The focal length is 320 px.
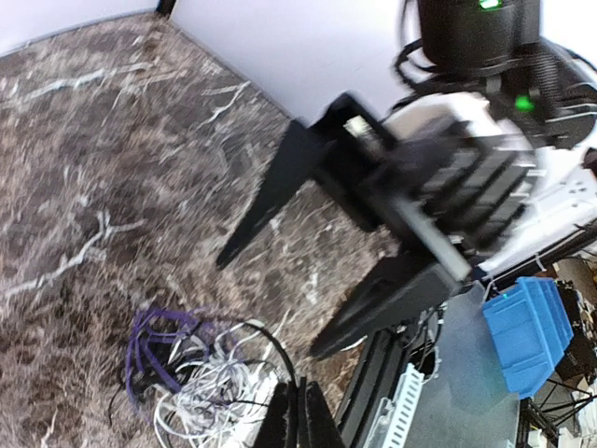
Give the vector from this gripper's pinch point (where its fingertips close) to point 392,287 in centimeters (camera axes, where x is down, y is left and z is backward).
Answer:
(-2.4, -4.7, -5.8)

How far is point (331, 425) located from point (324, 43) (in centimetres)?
60.9

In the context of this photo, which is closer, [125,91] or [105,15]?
[125,91]

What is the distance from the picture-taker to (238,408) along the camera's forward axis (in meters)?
0.28

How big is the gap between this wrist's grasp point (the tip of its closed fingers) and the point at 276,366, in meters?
0.26

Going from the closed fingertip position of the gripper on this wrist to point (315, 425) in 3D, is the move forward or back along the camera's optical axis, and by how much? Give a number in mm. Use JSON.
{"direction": "back", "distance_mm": 25}

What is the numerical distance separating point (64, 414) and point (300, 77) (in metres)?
0.65

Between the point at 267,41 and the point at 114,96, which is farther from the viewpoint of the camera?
the point at 267,41

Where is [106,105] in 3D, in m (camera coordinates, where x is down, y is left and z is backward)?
(-0.168, 0.257, -0.375)

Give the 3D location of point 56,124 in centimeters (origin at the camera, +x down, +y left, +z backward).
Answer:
(-12.9, 29.9, -31.9)

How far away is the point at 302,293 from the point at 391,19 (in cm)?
47.2

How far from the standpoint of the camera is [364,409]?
352mm

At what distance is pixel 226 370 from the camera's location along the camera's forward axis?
0.30 metres

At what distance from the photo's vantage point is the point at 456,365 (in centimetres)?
47.7

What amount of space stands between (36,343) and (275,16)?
2.110 ft

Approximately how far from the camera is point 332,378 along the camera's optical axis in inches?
13.95

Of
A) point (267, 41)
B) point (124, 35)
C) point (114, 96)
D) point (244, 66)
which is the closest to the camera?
point (114, 96)

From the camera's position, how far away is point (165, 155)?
390 millimetres

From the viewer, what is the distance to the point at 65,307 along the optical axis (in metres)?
0.24

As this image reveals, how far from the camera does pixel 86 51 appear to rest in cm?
39.8

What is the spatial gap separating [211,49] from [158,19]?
0.14 metres

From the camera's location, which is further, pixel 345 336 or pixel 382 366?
pixel 382 366

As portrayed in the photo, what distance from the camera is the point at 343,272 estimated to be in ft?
1.48

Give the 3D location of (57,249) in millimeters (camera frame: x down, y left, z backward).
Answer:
(24, 235, -262)

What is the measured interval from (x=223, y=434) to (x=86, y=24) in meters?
0.67

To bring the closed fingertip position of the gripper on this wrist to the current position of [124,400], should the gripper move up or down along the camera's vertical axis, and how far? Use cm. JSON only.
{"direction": "down", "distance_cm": 10.4}

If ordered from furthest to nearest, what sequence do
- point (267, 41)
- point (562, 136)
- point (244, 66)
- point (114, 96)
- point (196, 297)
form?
point (244, 66), point (267, 41), point (114, 96), point (196, 297), point (562, 136)
